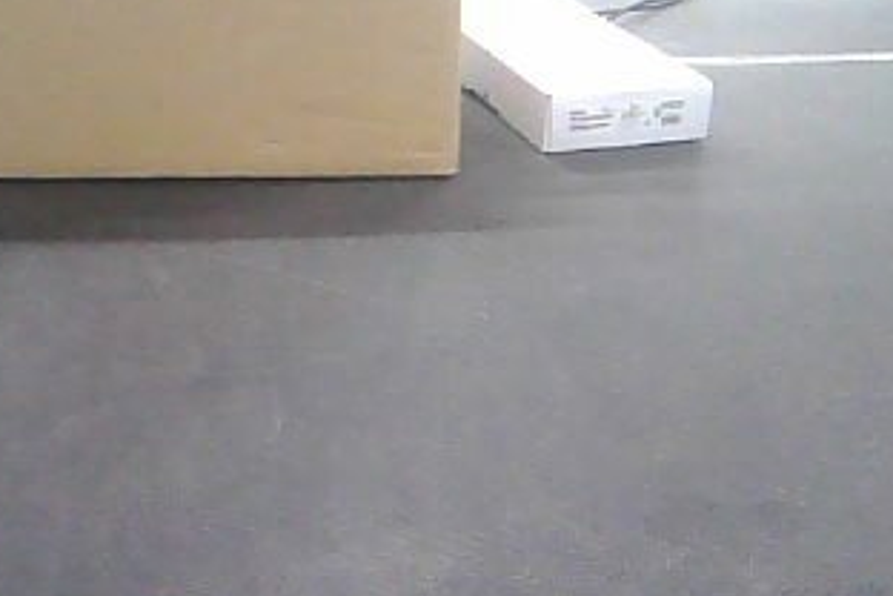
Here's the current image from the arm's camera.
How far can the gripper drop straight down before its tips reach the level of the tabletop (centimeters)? 22.1
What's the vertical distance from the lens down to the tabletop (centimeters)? 30.5
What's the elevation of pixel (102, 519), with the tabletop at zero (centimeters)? 0.0
